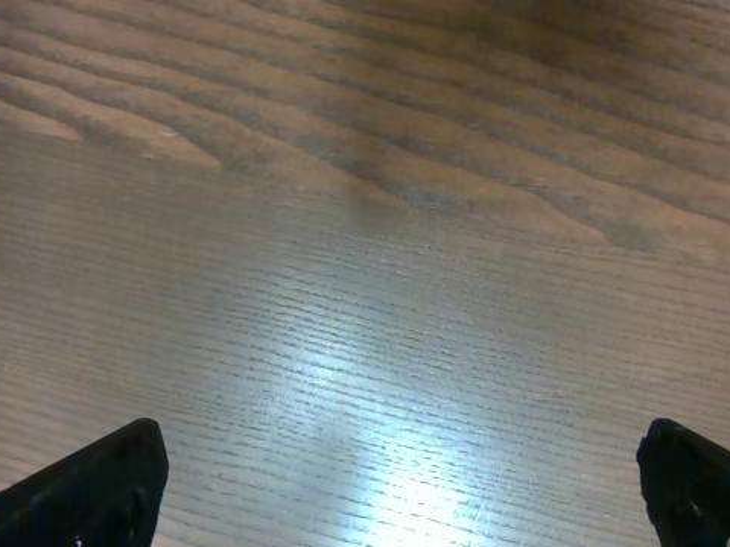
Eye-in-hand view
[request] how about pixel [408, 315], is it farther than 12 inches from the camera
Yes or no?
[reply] no
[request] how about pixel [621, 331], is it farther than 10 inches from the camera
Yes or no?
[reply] no
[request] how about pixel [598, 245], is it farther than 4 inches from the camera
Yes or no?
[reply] yes
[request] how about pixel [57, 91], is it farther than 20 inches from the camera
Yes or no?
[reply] no
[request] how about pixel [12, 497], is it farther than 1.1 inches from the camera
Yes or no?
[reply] yes
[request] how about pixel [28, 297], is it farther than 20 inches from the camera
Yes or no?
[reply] no
